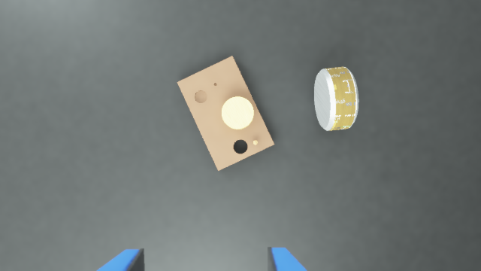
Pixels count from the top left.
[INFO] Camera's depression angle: 88 degrees
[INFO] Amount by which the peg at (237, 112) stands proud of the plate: 1.5 centimetres
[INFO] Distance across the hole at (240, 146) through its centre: 2.2 centimetres
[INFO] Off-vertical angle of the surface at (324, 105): 0 degrees
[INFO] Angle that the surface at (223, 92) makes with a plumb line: 90 degrees
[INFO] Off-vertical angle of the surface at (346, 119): 42 degrees
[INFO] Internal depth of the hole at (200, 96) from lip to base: 0.4 centimetres
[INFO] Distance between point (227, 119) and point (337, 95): 15.2 centimetres
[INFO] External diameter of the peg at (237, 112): 4.7 centimetres
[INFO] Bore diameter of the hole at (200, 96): 1.9 centimetres
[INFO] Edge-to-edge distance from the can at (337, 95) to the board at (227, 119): 7.2 centimetres
